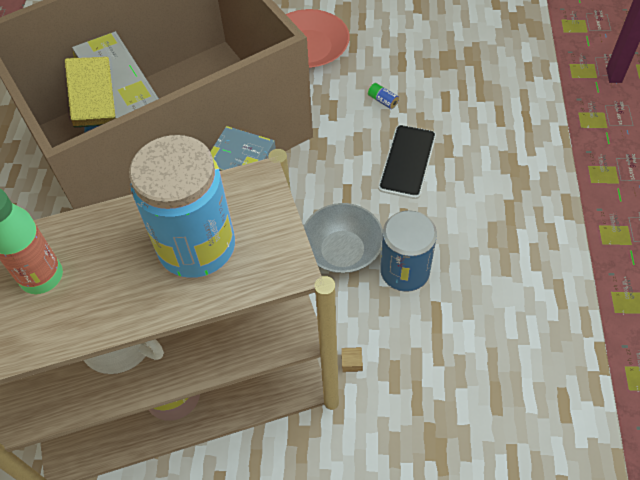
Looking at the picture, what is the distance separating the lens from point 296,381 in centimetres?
101.1

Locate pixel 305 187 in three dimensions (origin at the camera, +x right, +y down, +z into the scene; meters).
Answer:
(-0.023, -0.085, 1.201)

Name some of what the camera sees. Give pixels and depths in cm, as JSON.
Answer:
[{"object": "bowl", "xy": [344, 237], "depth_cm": 114.1}, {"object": "sponge", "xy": [90, 91], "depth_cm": 110.9}]

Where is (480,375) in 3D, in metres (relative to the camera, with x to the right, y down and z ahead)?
(0.220, 0.186, 1.017)

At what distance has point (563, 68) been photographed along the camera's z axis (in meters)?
2.34

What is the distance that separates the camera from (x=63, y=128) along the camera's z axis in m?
1.28

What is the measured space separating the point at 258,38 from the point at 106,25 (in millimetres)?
250

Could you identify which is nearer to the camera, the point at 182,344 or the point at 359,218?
the point at 182,344

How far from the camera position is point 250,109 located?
3.668ft

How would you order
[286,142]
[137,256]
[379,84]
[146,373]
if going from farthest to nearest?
[379,84] > [286,142] > [146,373] > [137,256]

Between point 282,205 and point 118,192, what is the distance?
399 mm

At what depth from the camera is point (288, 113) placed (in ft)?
3.85

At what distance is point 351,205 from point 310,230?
2.90 inches

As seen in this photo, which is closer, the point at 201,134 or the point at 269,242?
the point at 269,242

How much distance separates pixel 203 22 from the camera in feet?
4.35

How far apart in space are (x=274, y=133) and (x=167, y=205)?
57.7cm

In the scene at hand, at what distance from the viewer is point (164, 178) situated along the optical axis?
2.103ft

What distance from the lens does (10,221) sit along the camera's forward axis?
0.65 m
